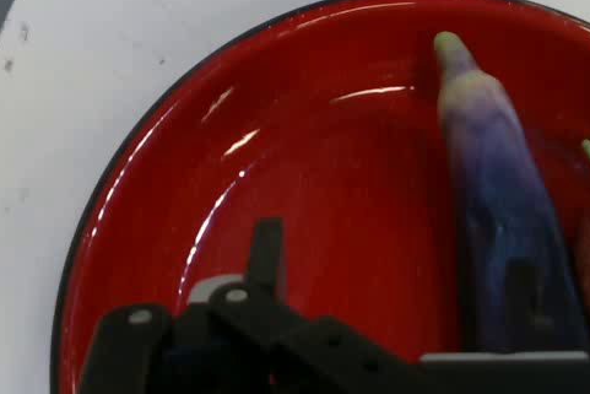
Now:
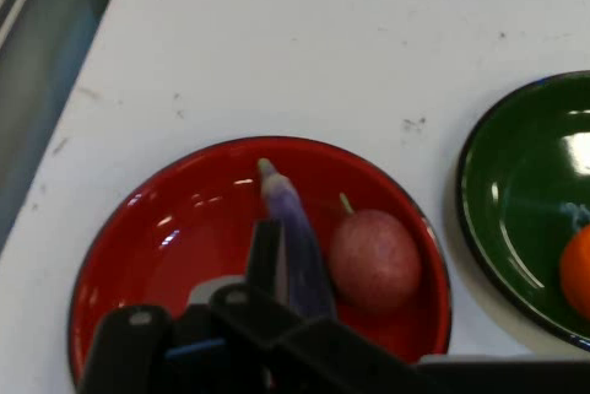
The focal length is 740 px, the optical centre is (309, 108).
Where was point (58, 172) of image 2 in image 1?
[52, 3]
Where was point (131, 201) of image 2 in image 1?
[188, 92]
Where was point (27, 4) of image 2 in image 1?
out of view
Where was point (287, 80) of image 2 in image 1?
out of view
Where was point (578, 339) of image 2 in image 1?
out of view
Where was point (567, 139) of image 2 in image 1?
out of view
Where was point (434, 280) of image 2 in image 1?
out of view
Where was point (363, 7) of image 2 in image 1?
out of view
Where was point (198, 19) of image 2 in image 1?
out of view
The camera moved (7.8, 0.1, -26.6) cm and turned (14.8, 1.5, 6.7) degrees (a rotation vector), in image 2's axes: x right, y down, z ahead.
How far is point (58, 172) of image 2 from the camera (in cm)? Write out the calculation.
In image 1: (52, 3)
Lens distortion: small
Corrected for the turn = (52, 3) rotated by (-14.8, -1.5, -6.7) degrees = (30, 227)
Disparity in y = 227 − 172 = 55 px
Pixels from centre = 227 − 108 = 119 px
Depth = (focal length × move down − pixels from centre × move ahead) ÷ disparity = (740 × 0.1 − 119 × (-26.6)) ÷ 55 = (74 − (-3165.4)) ÷ 55 = 3239.4 ÷ 55 = 58.9 cm
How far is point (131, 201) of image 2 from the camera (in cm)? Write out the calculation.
In image 1: (188, 92)
Lens distortion: small
Corrected for the turn = (188, 92) rotated by (-14.8, -1.5, -6.7) degrees = (174, 303)
Disparity in y = 303 − 201 = 102 px
Pixels from centre = 303 − 108 = 195 px
Depth = (focal length × move down − pixels from centre × move ahead) ÷ disparity = (740 × 0.1 − 195 × (-26.6)) ÷ 102 = (74 − (-5187)) ÷ 102 = 5261 ÷ 102 = 51.6 cm
